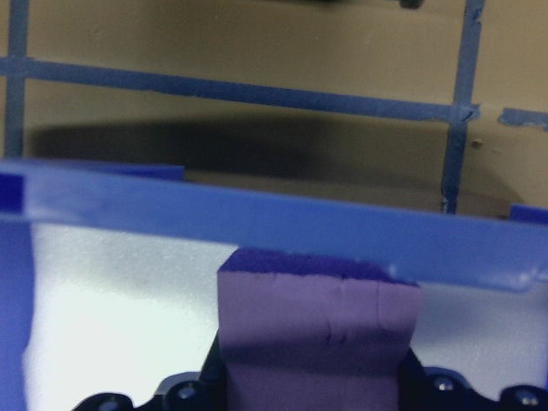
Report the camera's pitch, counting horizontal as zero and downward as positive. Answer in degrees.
84 degrees.

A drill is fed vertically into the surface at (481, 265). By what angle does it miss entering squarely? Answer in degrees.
2 degrees.

